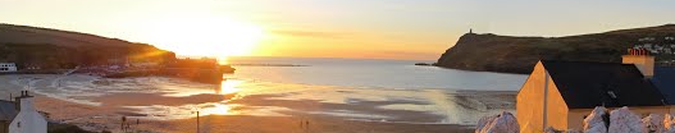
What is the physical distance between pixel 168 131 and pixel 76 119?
13514 mm

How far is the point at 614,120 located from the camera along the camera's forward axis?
14.6 meters

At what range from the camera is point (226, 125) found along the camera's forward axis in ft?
207

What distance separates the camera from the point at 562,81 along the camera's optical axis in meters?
36.7

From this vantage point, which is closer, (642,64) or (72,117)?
(642,64)

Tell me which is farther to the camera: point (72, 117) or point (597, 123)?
point (72, 117)

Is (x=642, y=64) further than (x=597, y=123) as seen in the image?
Yes

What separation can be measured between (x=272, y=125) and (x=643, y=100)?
33155 mm

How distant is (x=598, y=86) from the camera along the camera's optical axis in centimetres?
3804

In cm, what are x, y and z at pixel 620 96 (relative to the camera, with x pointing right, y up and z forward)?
(1434, -154, 3856)

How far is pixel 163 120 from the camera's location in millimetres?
67970

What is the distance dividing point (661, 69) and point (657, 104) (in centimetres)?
471

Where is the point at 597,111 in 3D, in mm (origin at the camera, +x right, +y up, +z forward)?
(5292, -931, 15466)

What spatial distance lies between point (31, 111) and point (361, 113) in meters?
41.5

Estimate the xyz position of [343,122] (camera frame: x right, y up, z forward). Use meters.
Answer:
(0.52, -5.12, 67.96)

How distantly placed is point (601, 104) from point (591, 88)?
1684mm

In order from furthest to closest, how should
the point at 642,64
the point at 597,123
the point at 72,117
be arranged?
the point at 72,117 → the point at 642,64 → the point at 597,123

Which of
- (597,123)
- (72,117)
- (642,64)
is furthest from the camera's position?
(72,117)

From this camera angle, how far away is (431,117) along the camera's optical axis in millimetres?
73567

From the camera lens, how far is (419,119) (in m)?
70.8

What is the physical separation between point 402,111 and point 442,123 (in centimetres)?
1220

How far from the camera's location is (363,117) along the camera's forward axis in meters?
73.3

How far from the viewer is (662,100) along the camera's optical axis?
3978cm
